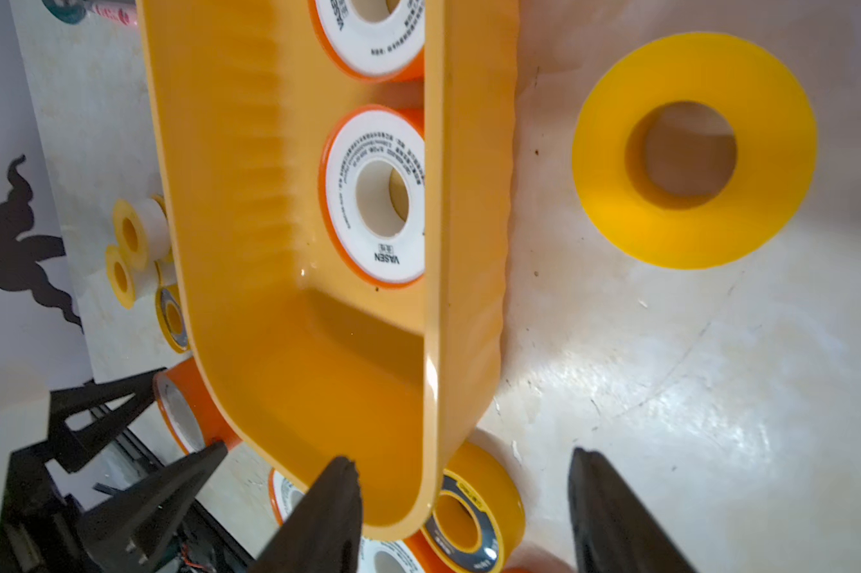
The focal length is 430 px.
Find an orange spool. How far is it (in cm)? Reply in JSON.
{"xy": [194, 419], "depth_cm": 28.4}
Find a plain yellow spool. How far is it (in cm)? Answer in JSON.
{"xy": [708, 68], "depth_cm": 10.8}
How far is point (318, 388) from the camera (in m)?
0.23
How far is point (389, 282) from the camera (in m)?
0.19
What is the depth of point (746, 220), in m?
0.11
